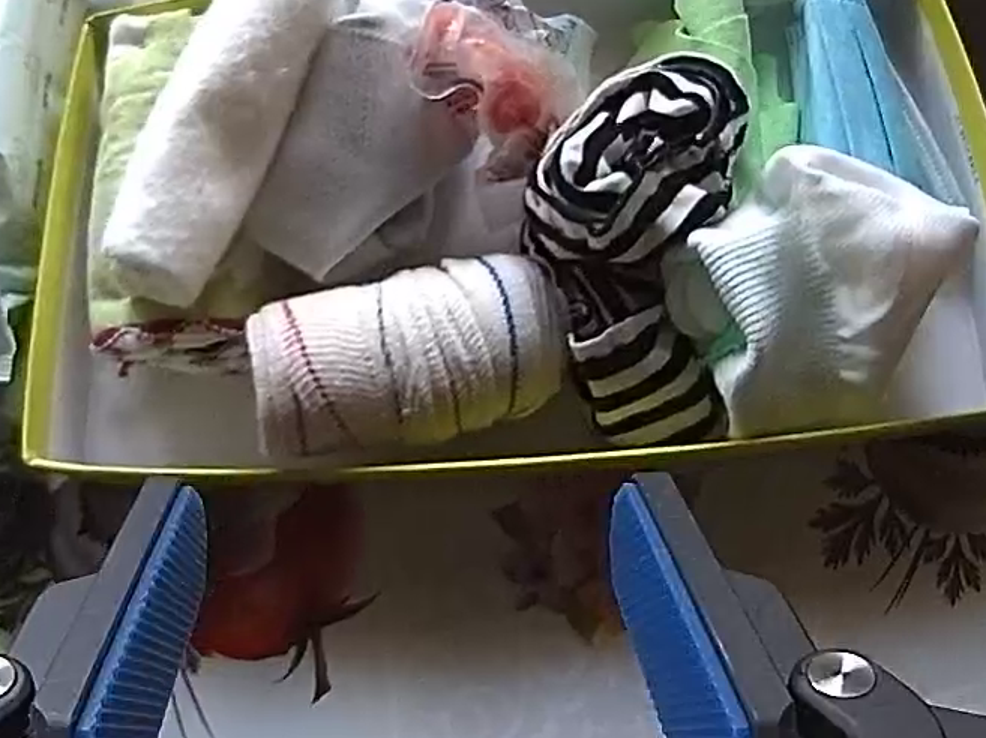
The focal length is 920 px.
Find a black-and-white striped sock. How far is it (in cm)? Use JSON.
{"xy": [646, 168], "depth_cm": 21.7}
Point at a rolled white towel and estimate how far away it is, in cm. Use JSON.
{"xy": [210, 108], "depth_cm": 22.4}
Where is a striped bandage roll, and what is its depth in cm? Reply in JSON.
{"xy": [405, 357], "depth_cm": 22.0}
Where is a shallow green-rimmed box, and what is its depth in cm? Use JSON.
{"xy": [48, 288], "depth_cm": 26.1}
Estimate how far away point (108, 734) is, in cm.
7.3
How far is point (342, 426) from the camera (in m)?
0.22
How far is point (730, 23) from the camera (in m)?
0.26
